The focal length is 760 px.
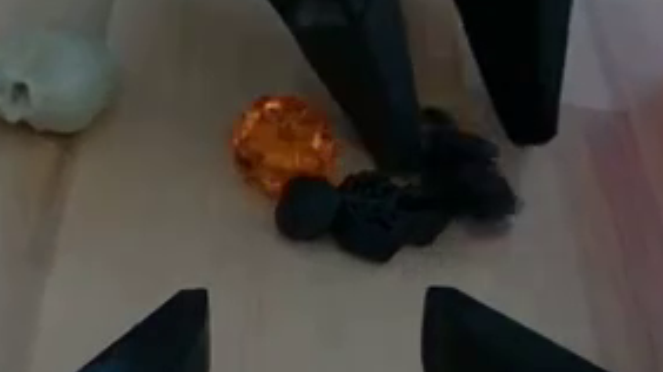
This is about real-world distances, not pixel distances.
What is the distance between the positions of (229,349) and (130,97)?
6.5 cm

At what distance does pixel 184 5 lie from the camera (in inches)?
7.72

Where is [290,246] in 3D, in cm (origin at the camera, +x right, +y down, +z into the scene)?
(-0.9, 1.3, 16.2)

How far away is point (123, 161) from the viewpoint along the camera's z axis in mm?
163

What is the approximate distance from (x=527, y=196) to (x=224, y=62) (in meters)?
0.080

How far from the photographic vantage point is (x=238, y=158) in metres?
0.169

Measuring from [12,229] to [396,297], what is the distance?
0.261 ft

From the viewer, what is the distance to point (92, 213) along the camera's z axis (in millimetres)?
153

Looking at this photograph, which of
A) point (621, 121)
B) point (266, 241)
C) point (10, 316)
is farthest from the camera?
point (621, 121)

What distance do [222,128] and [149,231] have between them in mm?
33

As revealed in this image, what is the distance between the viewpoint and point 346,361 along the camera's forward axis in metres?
0.150

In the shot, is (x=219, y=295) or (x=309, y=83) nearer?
(x=219, y=295)

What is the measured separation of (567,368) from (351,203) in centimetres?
8.6

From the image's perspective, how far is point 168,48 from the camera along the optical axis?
18.6cm

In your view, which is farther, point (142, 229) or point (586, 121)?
point (586, 121)

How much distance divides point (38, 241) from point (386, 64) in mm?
81

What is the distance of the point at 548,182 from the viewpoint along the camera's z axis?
19.3cm

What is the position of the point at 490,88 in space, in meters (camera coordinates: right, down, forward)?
(0.039, -0.025, 0.199)

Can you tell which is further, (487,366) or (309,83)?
(309,83)

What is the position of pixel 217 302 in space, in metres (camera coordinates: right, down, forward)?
(-0.023, 0.023, 0.149)

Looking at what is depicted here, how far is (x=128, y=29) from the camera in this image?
18.6cm

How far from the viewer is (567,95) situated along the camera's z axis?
0.214 meters

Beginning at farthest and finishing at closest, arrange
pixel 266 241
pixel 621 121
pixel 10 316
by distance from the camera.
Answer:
pixel 621 121 → pixel 266 241 → pixel 10 316
